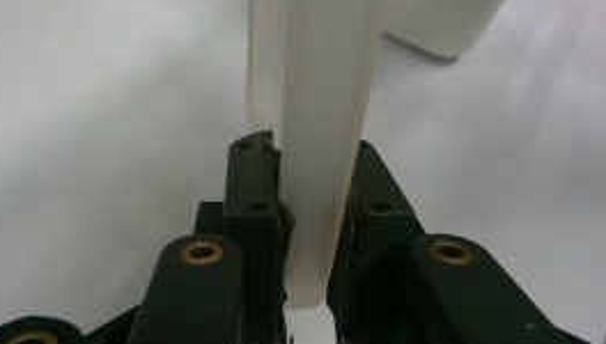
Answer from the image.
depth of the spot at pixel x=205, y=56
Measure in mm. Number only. 254
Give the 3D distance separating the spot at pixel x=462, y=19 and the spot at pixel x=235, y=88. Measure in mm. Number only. 120
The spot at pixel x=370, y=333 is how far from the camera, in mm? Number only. 84
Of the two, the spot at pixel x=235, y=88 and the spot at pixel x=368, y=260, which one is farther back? spot at pixel x=235, y=88
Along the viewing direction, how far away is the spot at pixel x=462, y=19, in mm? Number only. 259
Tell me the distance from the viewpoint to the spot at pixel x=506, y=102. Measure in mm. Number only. 278
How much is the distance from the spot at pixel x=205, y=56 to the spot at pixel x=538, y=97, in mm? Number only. 183
